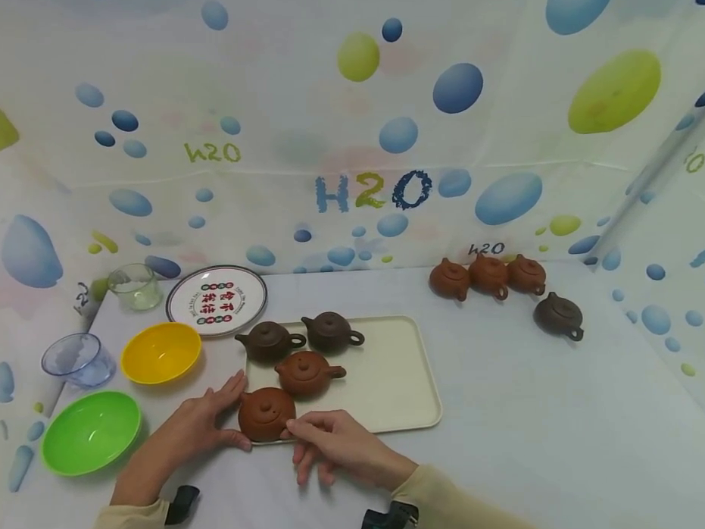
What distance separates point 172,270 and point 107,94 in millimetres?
363

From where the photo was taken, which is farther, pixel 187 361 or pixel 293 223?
pixel 293 223

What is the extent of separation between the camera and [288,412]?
1.657ft

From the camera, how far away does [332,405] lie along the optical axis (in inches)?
21.85

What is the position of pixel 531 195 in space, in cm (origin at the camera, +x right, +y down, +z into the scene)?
(33.2, -14.1, 67.2)

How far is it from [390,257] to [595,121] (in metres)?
0.42

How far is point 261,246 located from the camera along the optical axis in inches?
27.15

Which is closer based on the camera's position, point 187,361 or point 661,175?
point 187,361

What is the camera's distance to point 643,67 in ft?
1.61

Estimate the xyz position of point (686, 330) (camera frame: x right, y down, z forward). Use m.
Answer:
(0.553, 0.121, 0.600)

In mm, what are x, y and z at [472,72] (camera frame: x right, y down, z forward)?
(158, -281, 481)

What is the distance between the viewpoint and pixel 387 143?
21.50 inches

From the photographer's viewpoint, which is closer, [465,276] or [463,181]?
[463,181]

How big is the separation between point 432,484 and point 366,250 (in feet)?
1.47

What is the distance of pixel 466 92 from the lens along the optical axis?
50.2 cm

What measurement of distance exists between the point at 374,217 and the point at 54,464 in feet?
1.98

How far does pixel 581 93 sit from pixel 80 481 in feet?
2.95

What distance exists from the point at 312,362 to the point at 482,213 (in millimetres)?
434

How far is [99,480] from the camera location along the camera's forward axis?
1.554 ft

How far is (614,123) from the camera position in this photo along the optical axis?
560 mm

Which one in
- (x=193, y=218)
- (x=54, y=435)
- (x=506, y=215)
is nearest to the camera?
(x=54, y=435)

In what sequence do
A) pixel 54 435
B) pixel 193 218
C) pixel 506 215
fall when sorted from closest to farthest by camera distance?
pixel 54 435
pixel 193 218
pixel 506 215

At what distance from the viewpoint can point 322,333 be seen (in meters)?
0.59
